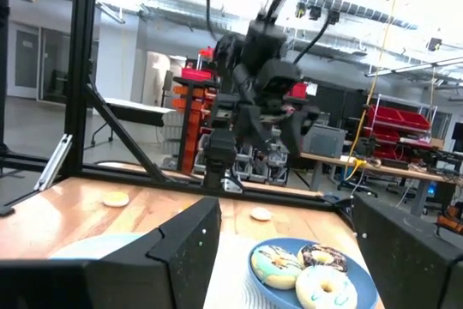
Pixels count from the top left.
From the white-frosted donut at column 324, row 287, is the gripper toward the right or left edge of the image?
Left
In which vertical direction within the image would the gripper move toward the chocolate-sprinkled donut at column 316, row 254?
Down
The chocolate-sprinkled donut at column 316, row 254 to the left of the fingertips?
Nope
